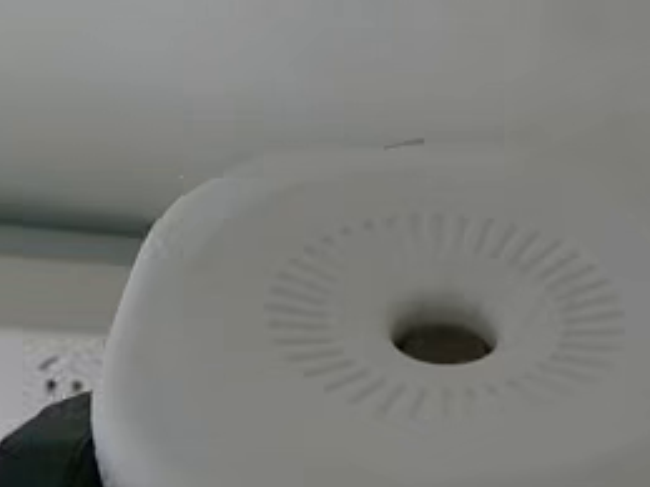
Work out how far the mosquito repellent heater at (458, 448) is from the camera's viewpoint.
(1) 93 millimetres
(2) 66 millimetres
2
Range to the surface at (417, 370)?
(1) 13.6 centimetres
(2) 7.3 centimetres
2
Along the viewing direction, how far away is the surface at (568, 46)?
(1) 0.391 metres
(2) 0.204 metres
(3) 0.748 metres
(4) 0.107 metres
2
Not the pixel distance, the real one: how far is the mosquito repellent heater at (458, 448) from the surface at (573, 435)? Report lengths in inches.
0.3 inches
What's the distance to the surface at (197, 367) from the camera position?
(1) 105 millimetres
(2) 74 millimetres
2
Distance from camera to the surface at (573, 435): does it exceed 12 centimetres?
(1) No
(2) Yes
1
